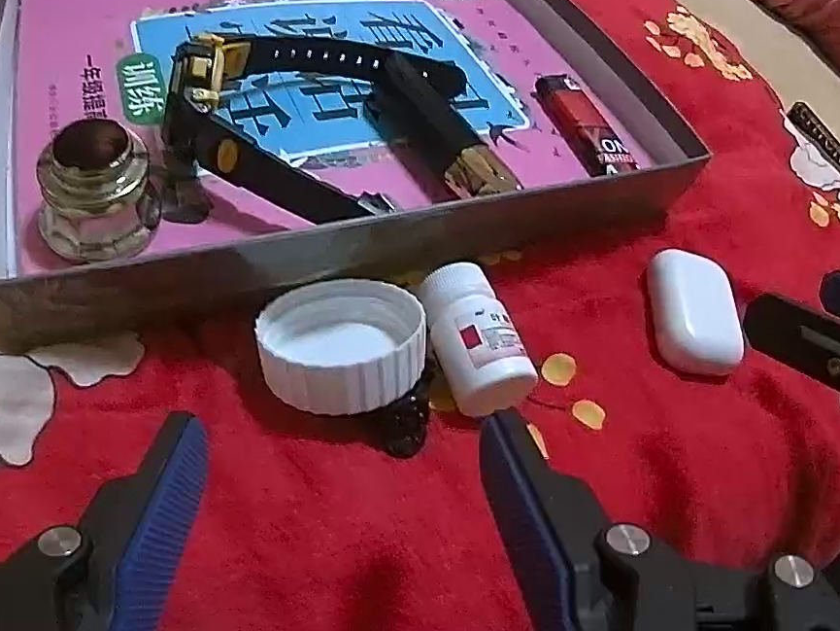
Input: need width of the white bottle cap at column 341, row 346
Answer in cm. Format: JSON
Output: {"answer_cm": 4.7}
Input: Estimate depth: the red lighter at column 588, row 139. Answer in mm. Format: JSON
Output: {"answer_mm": 255}
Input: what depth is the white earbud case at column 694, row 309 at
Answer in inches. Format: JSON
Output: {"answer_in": 8.5}
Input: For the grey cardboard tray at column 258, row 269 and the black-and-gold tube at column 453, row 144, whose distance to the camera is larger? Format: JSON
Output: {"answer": "black-and-gold tube"}
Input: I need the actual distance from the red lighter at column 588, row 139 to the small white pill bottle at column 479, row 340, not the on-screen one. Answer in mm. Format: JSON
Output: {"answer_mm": 133}
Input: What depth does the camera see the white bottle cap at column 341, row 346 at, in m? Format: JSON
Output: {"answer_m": 0.163}
